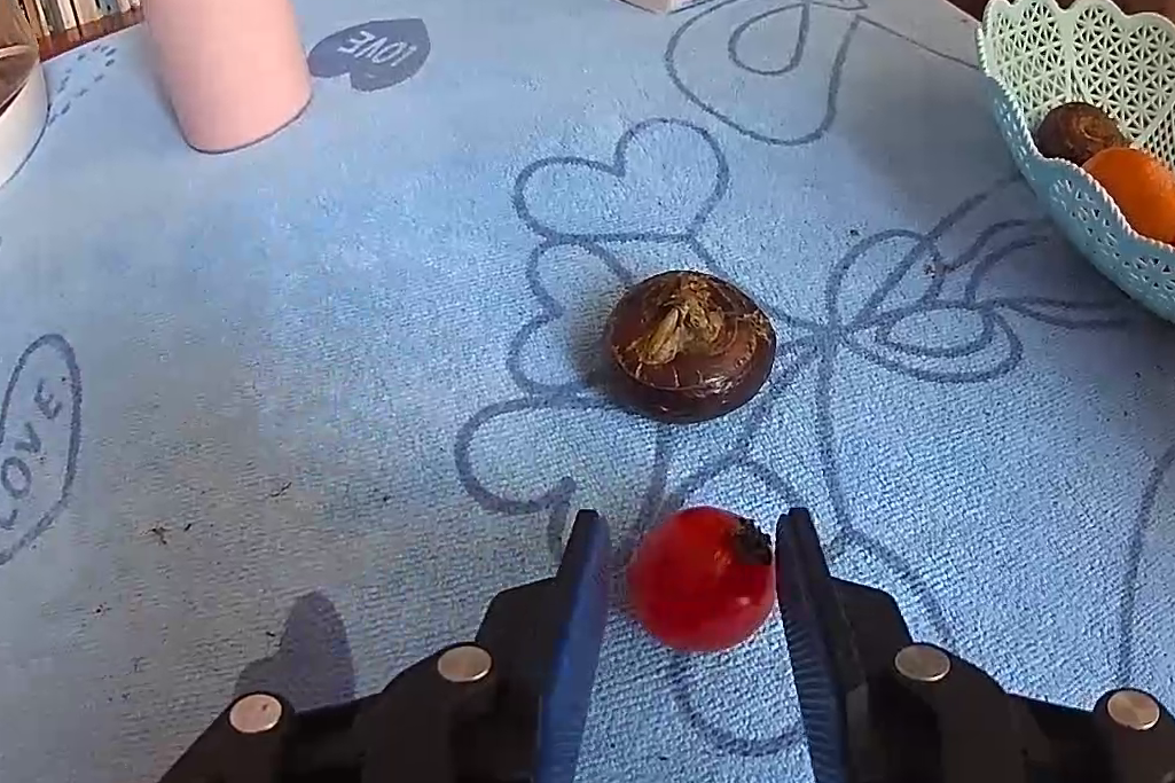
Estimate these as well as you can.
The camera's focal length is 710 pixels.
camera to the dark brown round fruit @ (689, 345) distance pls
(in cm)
Around 16.4 centimetres.
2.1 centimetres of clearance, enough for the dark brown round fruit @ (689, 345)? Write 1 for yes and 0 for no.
0
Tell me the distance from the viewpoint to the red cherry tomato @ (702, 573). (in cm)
Maybe 11.9 centimetres.
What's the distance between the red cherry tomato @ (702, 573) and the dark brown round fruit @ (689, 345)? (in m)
Just about 0.060 metres.
